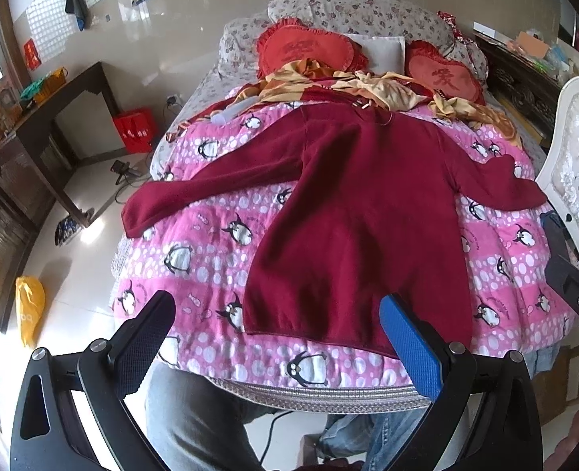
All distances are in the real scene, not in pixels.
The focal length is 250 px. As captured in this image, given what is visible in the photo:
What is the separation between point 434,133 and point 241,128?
0.425 meters

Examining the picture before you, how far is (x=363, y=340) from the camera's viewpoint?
0.886 ft

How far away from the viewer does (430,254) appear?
0.339m

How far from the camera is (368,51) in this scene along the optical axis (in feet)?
2.366

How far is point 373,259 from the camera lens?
0.336 metres

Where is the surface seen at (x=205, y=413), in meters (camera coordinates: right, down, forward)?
(-0.106, 0.235, 0.248)

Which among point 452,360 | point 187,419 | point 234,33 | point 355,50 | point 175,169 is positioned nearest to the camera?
point 452,360

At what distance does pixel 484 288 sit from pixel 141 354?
44.2 centimetres

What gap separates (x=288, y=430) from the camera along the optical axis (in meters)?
0.622

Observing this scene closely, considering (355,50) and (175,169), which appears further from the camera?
(355,50)

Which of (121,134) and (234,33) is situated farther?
(121,134)

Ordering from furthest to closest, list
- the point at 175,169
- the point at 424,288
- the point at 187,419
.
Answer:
1. the point at 175,169
2. the point at 424,288
3. the point at 187,419

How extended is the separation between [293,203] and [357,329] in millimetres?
215

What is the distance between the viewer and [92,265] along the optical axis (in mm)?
1009

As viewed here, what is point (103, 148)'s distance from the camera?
1.508m

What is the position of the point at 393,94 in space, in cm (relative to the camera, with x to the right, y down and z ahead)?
(27.1, -35.6, 51.7)

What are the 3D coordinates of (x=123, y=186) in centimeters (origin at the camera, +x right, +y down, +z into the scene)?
(-107.0, -30.8, 131.1)

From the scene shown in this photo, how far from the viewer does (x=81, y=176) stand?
4.836 feet

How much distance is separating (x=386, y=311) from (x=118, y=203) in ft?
5.207

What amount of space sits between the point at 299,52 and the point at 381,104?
17.43 inches

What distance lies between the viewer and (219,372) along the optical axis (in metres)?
0.266

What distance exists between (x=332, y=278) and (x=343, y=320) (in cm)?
6.6

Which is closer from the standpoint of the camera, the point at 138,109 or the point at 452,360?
the point at 452,360
